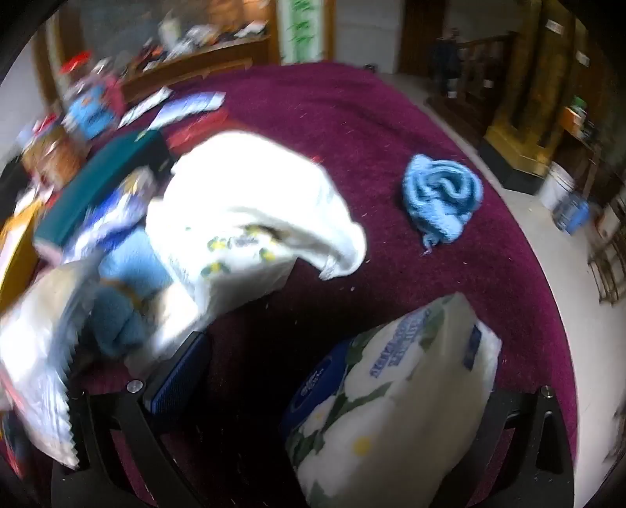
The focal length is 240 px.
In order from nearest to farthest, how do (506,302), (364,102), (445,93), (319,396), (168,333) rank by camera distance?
(319,396)
(168,333)
(506,302)
(364,102)
(445,93)

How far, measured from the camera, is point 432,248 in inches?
5.60

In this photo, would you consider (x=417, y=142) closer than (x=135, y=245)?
No

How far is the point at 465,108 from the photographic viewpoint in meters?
1.827

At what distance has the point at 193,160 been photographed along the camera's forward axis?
104 mm

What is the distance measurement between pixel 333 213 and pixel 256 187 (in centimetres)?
4.3

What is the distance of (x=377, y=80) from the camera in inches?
15.51

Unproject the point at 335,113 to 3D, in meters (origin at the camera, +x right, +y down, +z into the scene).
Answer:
(0.030, -0.193, 0.267)

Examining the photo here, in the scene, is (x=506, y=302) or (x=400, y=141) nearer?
(x=506, y=302)

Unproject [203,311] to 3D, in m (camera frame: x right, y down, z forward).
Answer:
(-0.043, 0.019, 0.087)

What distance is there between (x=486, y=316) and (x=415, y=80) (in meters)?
4.794

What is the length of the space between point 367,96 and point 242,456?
0.446 metres

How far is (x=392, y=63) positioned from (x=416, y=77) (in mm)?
581

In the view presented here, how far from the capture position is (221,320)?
0.389ft

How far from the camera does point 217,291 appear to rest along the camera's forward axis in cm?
8.5

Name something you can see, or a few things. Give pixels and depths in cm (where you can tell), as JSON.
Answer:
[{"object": "crumpled light-blue knitted cloth", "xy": [442, 195], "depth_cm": 12.8}, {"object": "white bucket", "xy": [556, 188]}]

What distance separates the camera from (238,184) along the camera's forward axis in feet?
0.325

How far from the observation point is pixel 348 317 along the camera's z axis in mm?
119
